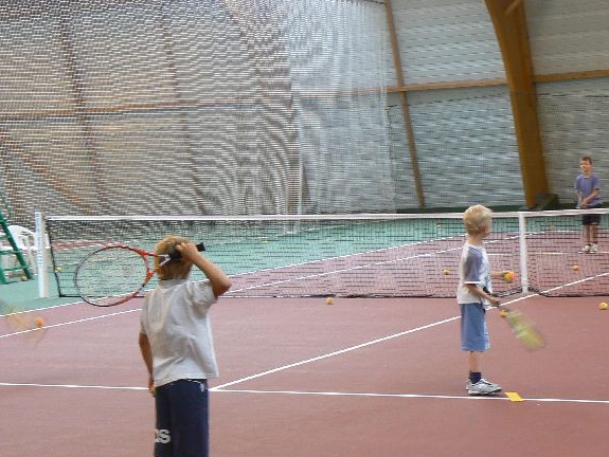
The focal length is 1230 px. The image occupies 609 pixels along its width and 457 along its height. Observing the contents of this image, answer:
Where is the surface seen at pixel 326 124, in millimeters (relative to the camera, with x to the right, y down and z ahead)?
(441, -2070, 24533)

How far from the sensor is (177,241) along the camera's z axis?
17.8 feet

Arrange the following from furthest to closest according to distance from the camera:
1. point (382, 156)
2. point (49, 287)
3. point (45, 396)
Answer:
point (382, 156), point (49, 287), point (45, 396)

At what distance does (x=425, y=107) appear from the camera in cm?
2742

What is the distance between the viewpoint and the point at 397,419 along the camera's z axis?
7.33 metres

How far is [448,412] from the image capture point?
7.46 m

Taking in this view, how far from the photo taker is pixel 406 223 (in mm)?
27570

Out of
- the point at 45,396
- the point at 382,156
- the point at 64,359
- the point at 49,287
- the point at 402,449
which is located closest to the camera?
the point at 402,449

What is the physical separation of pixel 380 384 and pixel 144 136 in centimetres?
1335

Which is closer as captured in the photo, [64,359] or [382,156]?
[64,359]

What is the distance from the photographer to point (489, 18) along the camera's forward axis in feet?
84.1

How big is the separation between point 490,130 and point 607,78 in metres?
2.72

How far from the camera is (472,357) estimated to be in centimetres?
806

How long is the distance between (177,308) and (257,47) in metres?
17.8

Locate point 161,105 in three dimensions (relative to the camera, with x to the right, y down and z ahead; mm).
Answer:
(-2486, -2144, 21473)

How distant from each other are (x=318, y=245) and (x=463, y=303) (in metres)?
14.3

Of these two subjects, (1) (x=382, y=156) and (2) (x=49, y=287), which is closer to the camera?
(2) (x=49, y=287)

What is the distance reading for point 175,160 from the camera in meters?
21.5

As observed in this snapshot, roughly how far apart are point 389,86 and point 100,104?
8702 millimetres

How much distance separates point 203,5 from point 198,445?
57.2ft

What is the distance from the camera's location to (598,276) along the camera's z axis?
49.6ft

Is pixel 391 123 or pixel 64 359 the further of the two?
pixel 391 123

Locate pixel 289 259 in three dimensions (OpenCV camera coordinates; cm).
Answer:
(-24, 50, 1968)
